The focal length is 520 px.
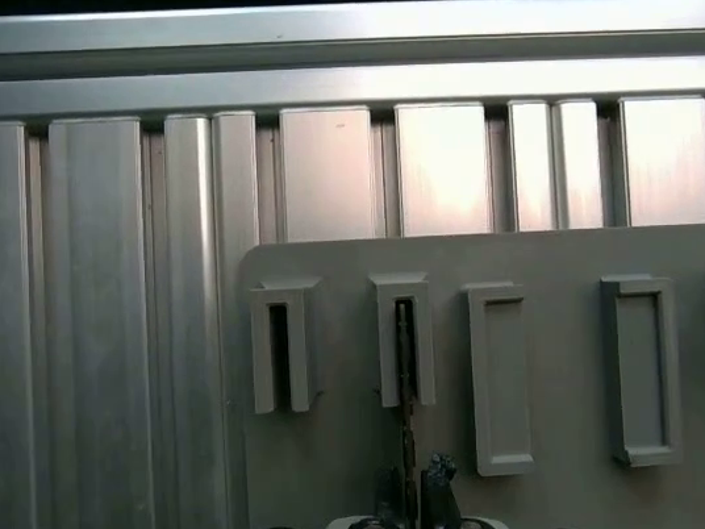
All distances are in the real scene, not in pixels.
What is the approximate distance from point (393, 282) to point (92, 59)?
0.13 m

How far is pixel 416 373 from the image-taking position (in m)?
0.15

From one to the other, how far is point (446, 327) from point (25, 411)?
0.472 feet

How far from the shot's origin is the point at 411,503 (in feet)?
0.49

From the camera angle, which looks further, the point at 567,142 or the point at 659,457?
the point at 567,142

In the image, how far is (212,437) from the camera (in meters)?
0.18

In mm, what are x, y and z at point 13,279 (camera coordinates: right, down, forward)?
(-115, 5, 180)

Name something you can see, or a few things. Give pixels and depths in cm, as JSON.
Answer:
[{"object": "stick", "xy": [403, 387], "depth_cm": 15.6}]

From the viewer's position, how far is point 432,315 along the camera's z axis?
17.0 cm

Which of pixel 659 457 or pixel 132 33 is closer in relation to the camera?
pixel 659 457

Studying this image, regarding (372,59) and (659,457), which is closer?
(659,457)

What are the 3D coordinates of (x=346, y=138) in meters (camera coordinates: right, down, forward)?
(-0.002, -0.043, 0.180)

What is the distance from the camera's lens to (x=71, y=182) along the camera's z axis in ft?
0.59

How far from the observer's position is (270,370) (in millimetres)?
150

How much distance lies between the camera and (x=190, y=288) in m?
0.18

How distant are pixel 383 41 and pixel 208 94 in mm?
63

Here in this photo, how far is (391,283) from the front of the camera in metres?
0.15

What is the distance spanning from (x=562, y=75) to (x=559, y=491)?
14.2cm
